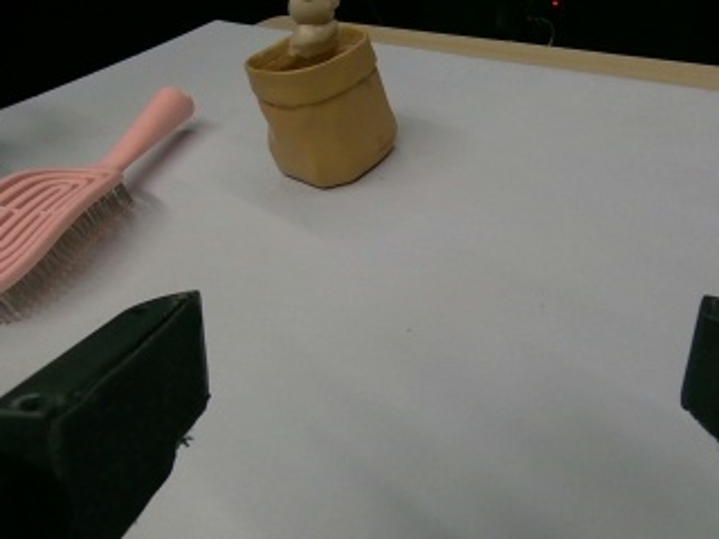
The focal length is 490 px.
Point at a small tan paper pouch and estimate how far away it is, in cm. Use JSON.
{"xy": [324, 106], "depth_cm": 27.6}
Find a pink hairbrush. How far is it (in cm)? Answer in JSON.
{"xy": [25, 212], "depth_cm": 27.9}
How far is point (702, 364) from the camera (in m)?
0.073
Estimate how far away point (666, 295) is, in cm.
21.5
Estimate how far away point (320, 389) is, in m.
0.204
